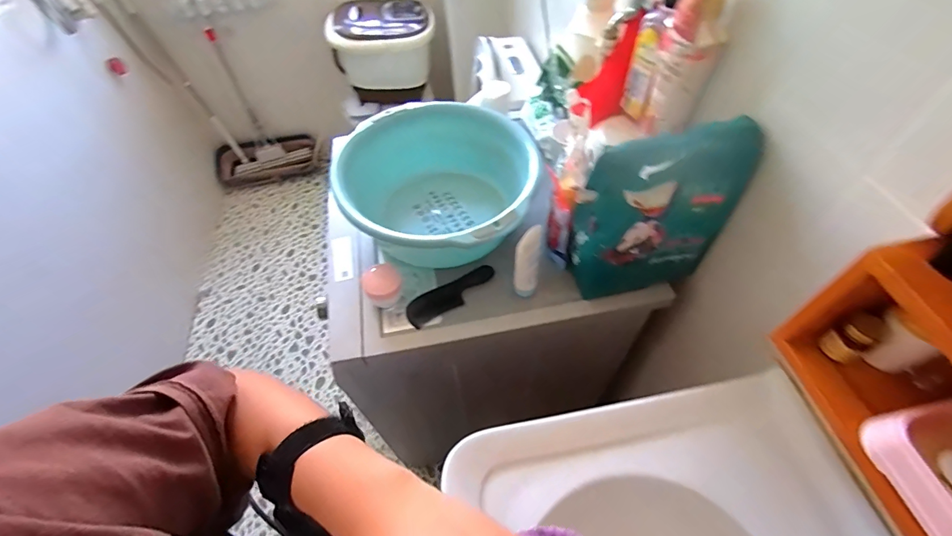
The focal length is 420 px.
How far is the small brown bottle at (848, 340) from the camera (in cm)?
37.5
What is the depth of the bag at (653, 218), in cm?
64.6
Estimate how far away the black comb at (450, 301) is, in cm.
75.1
